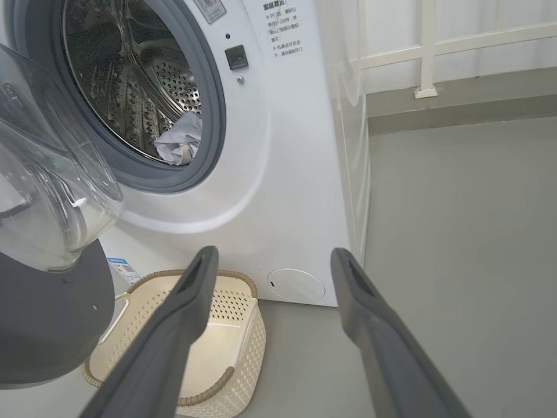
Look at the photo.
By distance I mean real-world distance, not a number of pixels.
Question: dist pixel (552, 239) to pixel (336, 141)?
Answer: About 48.5 centimetres

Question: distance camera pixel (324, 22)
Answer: About 25.7 centimetres

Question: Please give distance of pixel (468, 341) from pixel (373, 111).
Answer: About 74.6 centimetres

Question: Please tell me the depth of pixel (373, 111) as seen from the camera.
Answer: About 94.8 centimetres

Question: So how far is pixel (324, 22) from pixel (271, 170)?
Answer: About 16.6 centimetres

